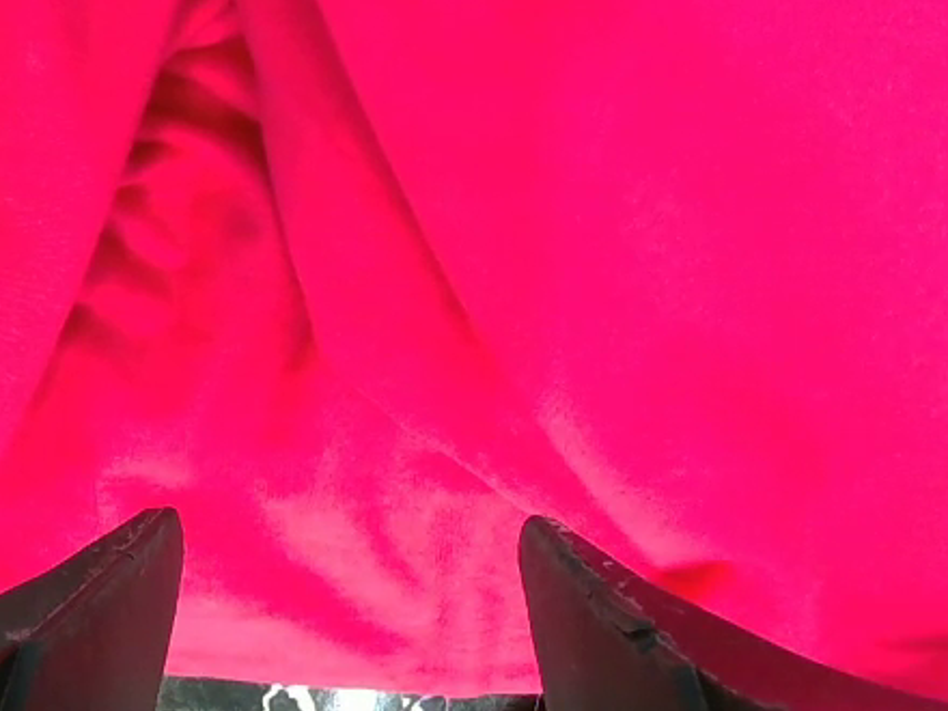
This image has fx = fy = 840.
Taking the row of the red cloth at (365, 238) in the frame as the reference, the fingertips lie below it.
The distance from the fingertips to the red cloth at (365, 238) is 6 cm.
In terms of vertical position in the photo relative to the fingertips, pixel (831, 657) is further down.
